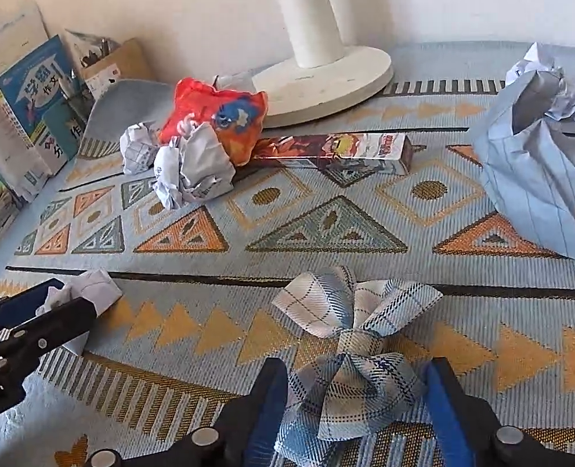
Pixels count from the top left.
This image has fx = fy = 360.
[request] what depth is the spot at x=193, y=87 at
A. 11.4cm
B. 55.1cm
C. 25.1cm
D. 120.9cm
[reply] C.
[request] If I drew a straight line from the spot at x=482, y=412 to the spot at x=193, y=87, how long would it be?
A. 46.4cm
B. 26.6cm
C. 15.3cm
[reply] B.
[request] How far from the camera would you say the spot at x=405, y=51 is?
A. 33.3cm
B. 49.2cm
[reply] A.
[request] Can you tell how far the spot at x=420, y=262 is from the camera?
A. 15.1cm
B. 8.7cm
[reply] A.
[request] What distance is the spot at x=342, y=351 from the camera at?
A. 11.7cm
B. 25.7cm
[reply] A.
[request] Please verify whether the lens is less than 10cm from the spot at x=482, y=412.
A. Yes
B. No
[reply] A.
